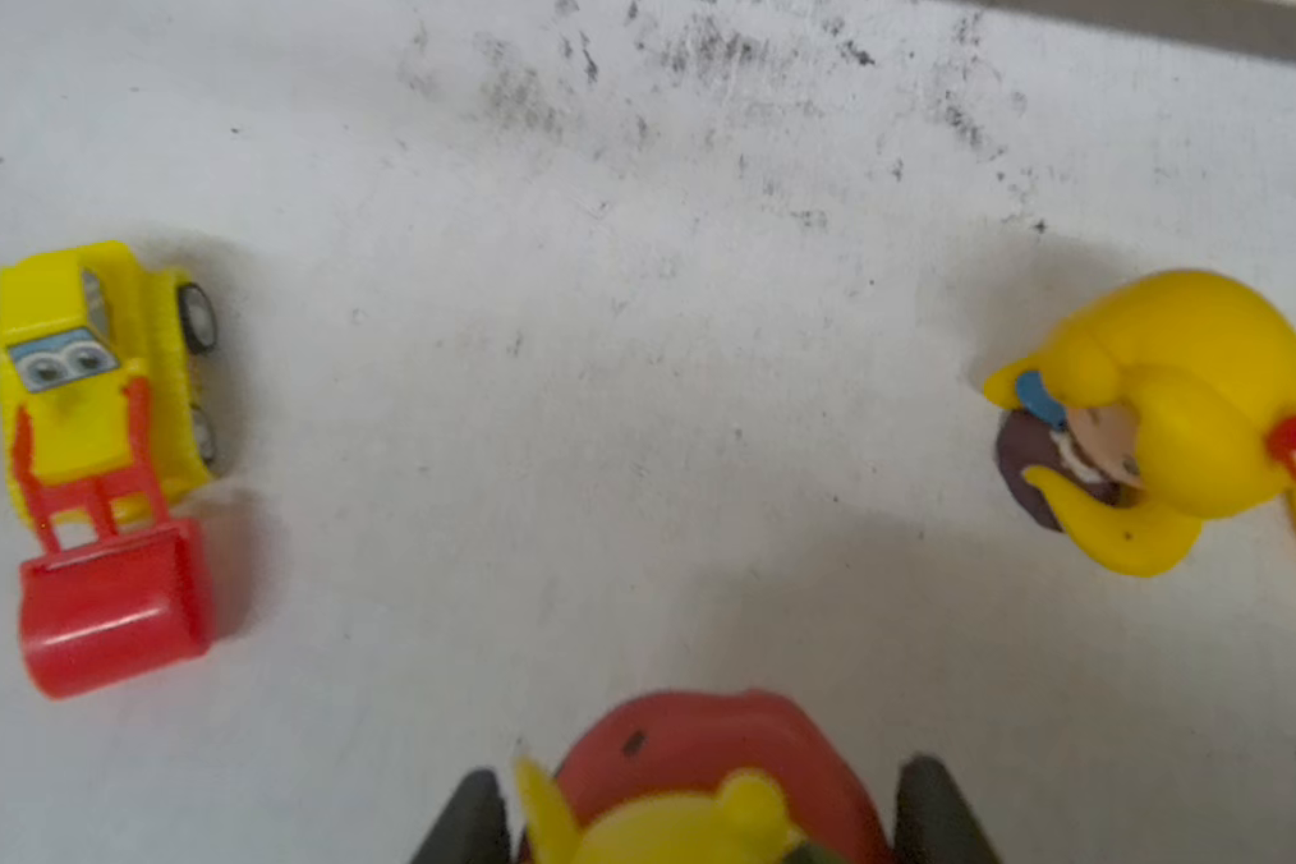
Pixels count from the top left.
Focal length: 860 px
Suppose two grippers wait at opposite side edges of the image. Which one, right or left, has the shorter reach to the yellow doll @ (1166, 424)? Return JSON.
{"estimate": "right"}
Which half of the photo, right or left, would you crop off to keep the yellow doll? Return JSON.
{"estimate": "left"}
